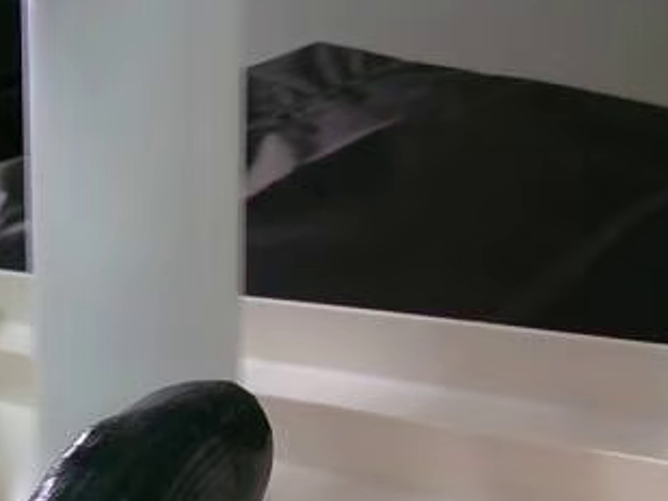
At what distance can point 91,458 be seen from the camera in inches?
2.99

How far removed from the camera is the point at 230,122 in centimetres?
15.8

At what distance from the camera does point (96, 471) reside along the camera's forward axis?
74 mm

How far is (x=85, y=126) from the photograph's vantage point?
0.486 ft

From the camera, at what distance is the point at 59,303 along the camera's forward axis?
0.514ft

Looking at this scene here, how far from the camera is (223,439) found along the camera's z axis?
0.282 feet

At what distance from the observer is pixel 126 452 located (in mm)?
77
